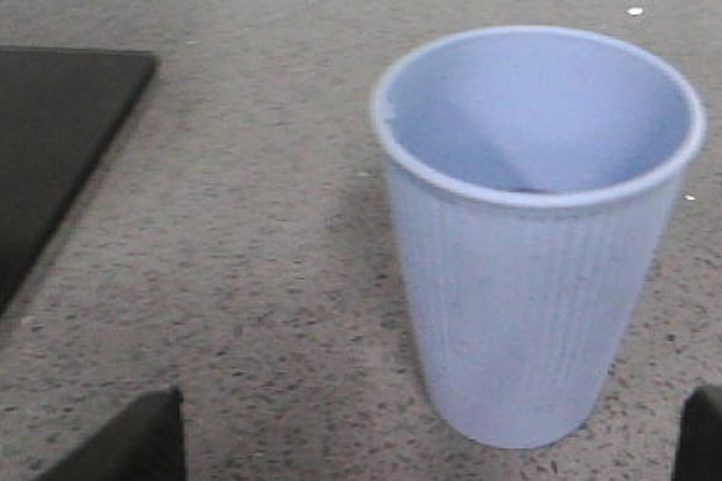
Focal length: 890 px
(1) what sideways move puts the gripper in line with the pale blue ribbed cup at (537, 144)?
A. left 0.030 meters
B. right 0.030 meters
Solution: B
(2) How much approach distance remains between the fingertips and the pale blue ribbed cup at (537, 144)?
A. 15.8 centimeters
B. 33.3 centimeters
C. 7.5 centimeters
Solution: A
